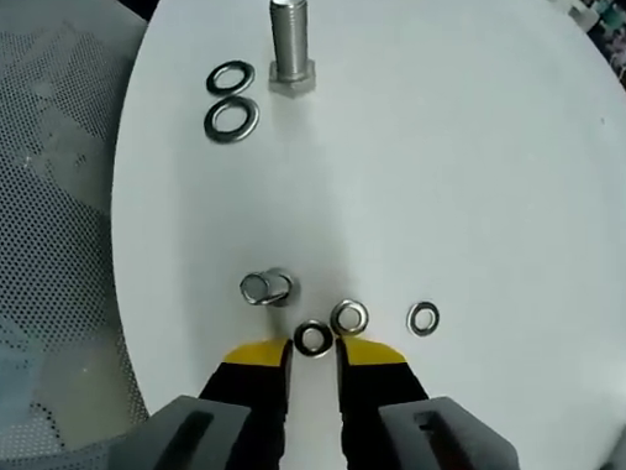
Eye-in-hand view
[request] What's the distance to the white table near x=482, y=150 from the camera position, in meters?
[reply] Around 0.152 meters.
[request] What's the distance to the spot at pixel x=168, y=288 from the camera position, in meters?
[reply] Around 0.131 meters.
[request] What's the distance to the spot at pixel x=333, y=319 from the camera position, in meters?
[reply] Around 0.130 meters.
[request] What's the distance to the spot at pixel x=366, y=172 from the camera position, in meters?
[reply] Around 0.146 meters.
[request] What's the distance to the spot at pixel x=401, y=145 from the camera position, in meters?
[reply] Around 0.150 meters.
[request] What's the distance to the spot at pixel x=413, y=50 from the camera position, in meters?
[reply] Around 0.168 meters.
